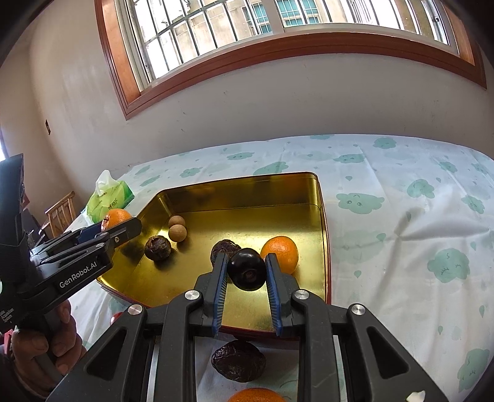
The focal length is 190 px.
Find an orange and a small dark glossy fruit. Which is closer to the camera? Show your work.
Orange: pixel (285, 250), depth: about 15.7 cm
Small dark glossy fruit: pixel (246, 268), depth: about 10.9 cm
Compare the depths: 10.9 < 15.7
Answer: small dark glossy fruit
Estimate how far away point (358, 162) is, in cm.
29.1
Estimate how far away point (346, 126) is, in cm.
46.8
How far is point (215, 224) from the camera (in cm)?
26.0
